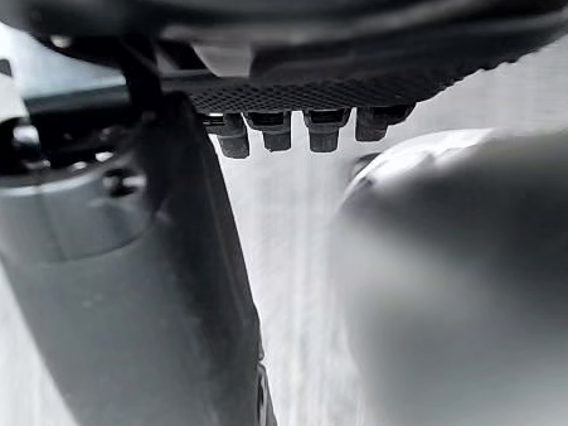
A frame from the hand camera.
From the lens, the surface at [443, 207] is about 11.5 cm away.
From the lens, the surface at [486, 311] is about 9.6 cm away.
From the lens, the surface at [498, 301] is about 9.4 cm away.
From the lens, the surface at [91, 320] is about 5.6 cm away.
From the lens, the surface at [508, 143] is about 11.9 cm away.
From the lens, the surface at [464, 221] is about 10.5 cm away.
